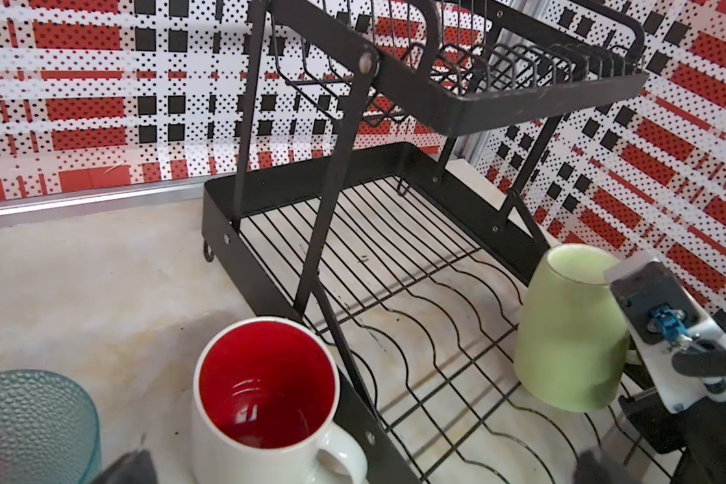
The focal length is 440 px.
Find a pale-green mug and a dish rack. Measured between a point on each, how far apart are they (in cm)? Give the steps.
Pale-green mug: at (572, 327), depth ≈ 32.1 cm
Dish rack: at (360, 245), depth ≈ 48.8 cm
Offset across the image ≈ 16.3 cm
Depth offset = 48.8 - 32.1 = 16.7 cm
Straight-line distance = sqrt(offset across the image^2 + depth offset^2) = sqrt(16.3^2 + 16.7^2) = 23.3 cm
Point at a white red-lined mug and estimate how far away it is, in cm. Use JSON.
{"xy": [265, 373], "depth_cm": 30.6}
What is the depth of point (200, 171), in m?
0.542
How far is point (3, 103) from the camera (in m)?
0.394
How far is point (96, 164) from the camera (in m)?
0.474
